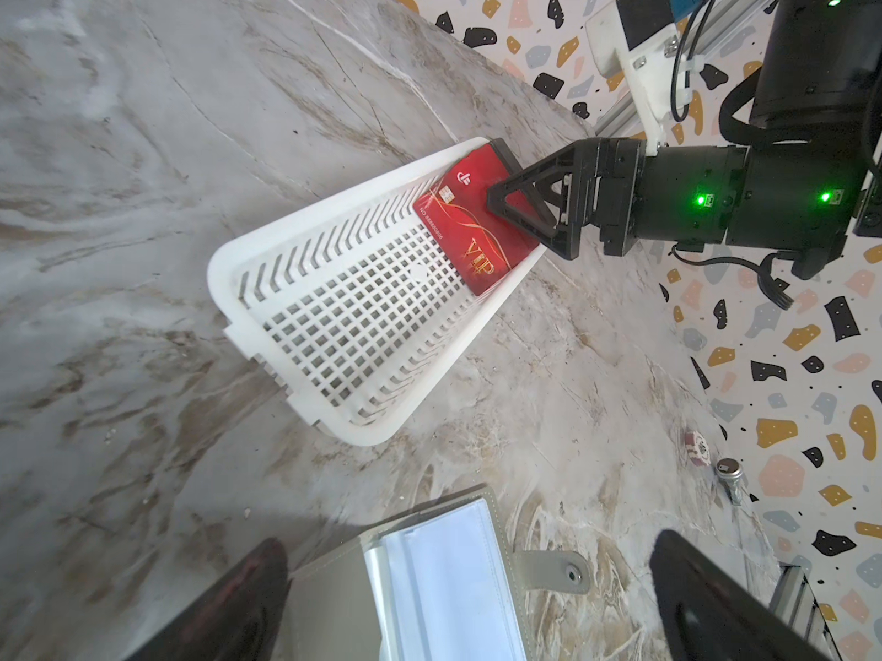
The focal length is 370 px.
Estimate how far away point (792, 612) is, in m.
0.454
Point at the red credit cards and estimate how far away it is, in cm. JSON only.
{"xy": [460, 229], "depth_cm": 28.9}
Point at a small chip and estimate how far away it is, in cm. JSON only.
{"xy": [697, 444], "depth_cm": 43.8}
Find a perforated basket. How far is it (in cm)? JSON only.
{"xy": [221, 275], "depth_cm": 15.0}
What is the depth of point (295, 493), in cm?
17.4
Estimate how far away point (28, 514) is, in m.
0.124
